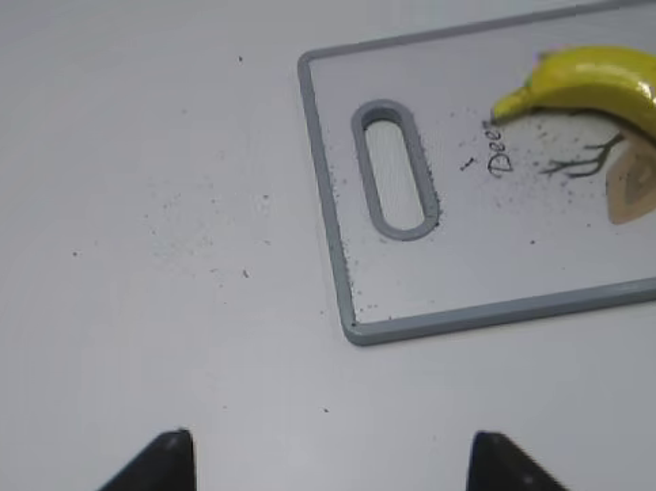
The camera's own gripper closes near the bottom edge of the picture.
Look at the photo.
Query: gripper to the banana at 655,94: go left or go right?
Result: Right.
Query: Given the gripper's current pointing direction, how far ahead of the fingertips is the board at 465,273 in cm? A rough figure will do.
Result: About 25 cm.
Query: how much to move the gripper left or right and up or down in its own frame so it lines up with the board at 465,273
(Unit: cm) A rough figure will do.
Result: Right by 8 cm and down by 4 cm.
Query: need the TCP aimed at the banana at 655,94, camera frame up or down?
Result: Up.
